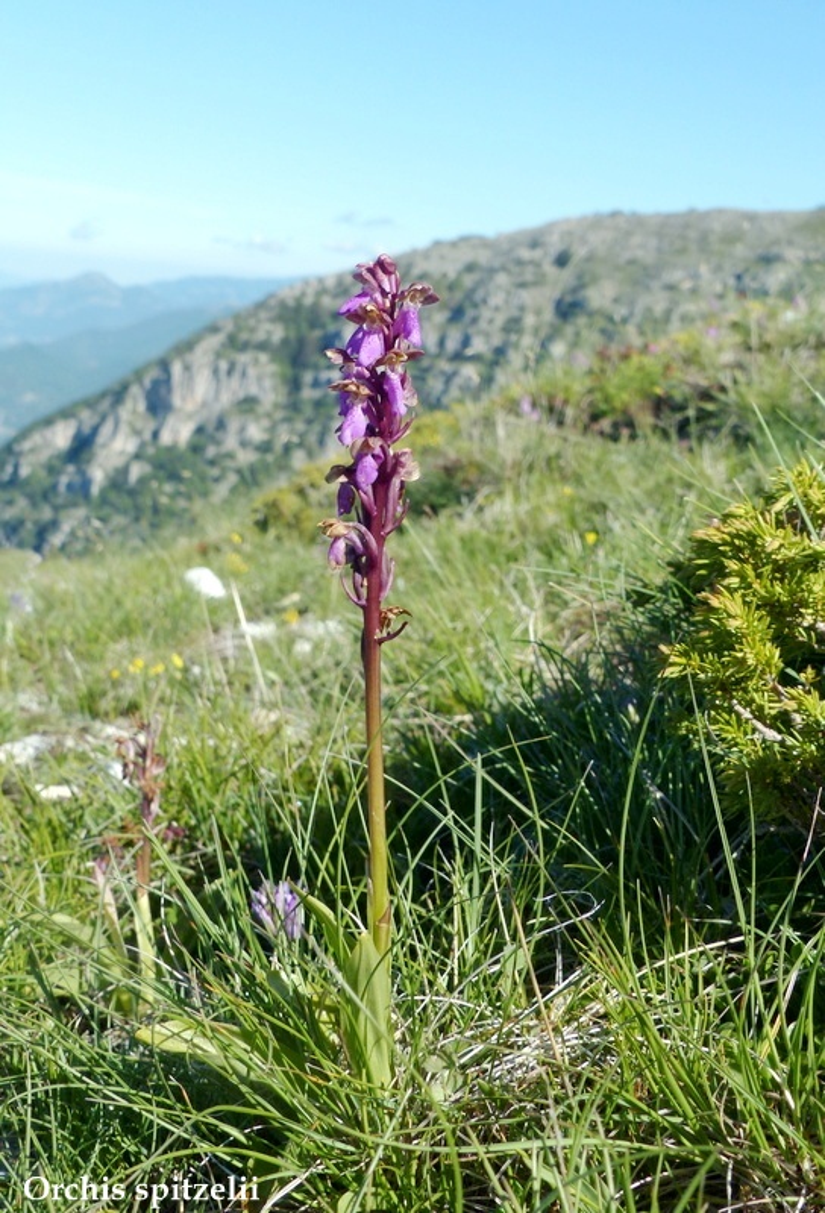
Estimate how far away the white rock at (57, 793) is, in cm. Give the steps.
Edges: (37, 793), (74, 791)
Actual size ≈ 2.6 cm
Size in the image = √((74 − 37)² + (793 − 791)²) = 37 px
Focal length ≈ 1140 px
Distance = focal length × actual size / size in the image = 1140 × 2.6 / 37 = 80.1 cm
